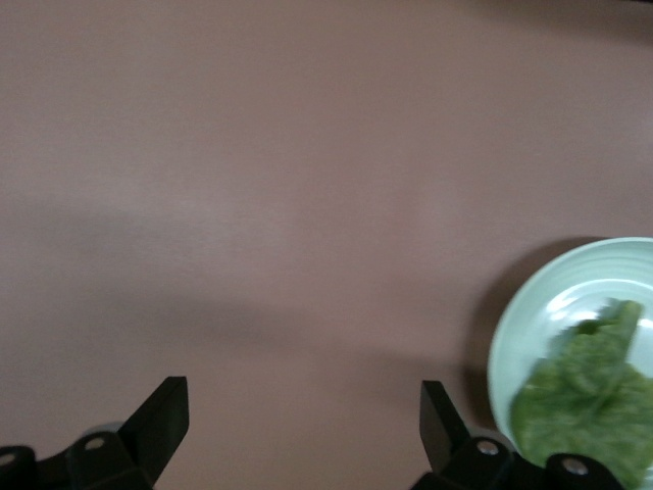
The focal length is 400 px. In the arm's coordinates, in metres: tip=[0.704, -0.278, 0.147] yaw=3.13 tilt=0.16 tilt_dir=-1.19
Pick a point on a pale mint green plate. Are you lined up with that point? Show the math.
Pale mint green plate: pixel (565, 293)
Spot straight below the gripper: (329, 339)
Offset right in the image ≈ 0.182 m
Offset up in the image ≈ 0.033 m
Image right, in the arm's axes = (cos(yaw), sin(yaw)) = (cos(3.13), sin(3.13)) = (-1.000, 0.012)
Image up, in the arm's axes = (-sin(yaw), cos(yaw)) = (-0.012, -1.000)
Move = offset right × image right + offset up × image up = 0.182 × (-1.000, 0.012) + 0.033 × (-0.012, -1.000) = (-0.182, -0.031) m
Target = tip + move = (0.704, -0.278) + (-0.182, -0.031) = (0.522, -0.309) m
Length of the move = √((-0.182)² + (-0.031)²) = 0.185 m
Lined up (within 0.02 m)? 0.185 ≥ 0.02, so no
